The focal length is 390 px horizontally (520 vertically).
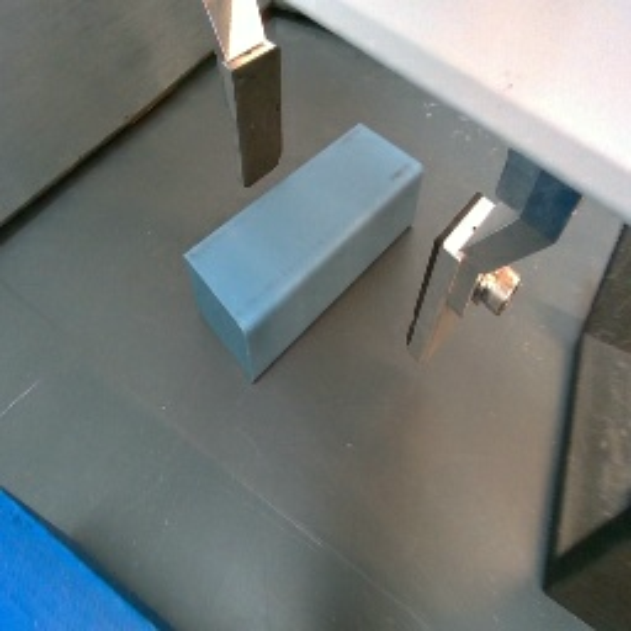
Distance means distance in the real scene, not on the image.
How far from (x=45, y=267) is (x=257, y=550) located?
145 mm

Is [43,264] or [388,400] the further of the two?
[43,264]

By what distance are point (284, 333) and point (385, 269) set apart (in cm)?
5.7

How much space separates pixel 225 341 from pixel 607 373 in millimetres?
142

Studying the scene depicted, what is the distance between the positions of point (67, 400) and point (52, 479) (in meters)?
0.024

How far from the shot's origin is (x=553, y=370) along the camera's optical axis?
0.148 metres

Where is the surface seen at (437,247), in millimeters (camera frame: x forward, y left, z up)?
(113, -38, 15)

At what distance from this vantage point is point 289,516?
124 mm

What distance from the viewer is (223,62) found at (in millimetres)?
151

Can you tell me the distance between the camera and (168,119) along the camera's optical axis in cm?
24.3

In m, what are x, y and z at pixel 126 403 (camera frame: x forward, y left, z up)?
(0.145, 0.069, -0.024)

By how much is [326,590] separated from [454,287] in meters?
0.077

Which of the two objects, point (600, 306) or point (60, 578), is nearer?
point (60, 578)

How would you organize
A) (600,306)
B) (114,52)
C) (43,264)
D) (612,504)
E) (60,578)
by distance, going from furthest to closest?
(114,52) > (43,264) > (600,306) > (612,504) > (60,578)

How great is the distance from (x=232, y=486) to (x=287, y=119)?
0.174 m

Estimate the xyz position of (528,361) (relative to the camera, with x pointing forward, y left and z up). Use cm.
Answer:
(15.1, -8.7, -1.3)

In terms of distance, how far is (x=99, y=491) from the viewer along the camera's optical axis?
12.9 centimetres

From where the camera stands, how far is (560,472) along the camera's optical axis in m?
0.127

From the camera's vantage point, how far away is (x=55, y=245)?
18.9 cm

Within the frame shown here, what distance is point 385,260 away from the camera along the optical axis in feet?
0.588

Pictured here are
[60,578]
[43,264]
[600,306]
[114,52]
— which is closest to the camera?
[60,578]

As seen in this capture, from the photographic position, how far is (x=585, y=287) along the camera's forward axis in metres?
0.168

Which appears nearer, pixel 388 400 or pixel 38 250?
pixel 388 400
